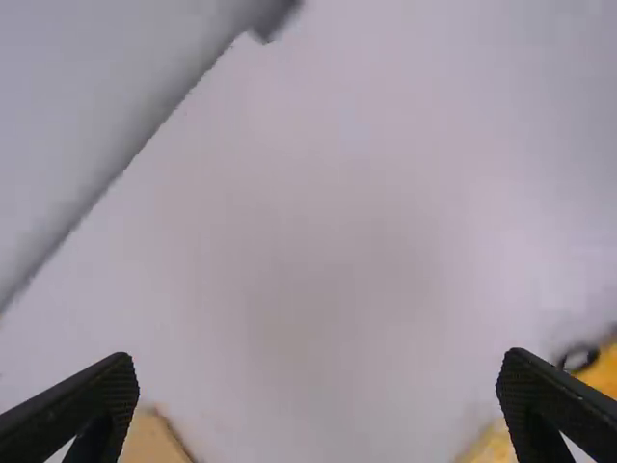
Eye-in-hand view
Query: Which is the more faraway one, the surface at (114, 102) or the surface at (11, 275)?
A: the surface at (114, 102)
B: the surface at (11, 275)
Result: B
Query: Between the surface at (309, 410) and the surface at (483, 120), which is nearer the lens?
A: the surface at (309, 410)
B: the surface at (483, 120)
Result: B
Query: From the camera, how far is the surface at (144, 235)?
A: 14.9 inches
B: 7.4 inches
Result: A
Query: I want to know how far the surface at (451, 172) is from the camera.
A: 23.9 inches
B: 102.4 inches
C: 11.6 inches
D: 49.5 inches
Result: C
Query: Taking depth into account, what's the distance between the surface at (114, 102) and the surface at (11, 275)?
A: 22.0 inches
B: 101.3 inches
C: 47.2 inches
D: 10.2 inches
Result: D
